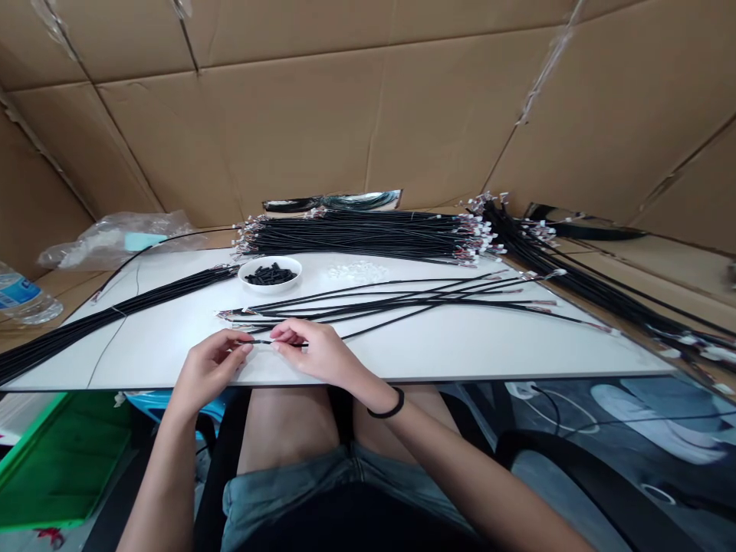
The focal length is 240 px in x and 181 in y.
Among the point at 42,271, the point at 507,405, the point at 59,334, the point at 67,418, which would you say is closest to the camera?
the point at 59,334

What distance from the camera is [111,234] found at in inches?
19.59

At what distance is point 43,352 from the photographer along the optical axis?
226 millimetres

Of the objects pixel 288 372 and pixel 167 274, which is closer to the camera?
pixel 288 372

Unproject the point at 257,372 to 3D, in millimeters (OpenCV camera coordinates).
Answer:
(-137, 163, 283)

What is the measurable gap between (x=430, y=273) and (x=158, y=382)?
1.627 ft

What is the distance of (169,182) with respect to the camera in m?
0.518

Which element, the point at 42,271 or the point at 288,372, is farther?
the point at 42,271

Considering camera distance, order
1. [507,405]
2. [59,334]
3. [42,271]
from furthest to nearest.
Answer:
[507,405] → [42,271] → [59,334]

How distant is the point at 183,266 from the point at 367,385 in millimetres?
488

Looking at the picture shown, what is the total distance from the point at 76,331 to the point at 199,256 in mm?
300

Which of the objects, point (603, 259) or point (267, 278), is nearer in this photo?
point (267, 278)

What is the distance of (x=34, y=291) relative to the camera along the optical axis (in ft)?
0.808

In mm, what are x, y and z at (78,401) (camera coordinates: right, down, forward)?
(-775, 468, 454)

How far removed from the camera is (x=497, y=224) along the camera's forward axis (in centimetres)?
64.3

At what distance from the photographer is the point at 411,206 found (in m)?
0.811

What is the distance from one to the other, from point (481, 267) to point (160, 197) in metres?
0.803

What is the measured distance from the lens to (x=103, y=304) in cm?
33.1

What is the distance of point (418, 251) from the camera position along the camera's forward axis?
0.573m

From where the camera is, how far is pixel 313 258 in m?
0.526

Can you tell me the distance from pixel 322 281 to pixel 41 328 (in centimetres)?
50.5

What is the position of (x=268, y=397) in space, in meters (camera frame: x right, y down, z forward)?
(-0.149, 0.251, 0.349)

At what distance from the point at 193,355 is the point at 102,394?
70.9 centimetres
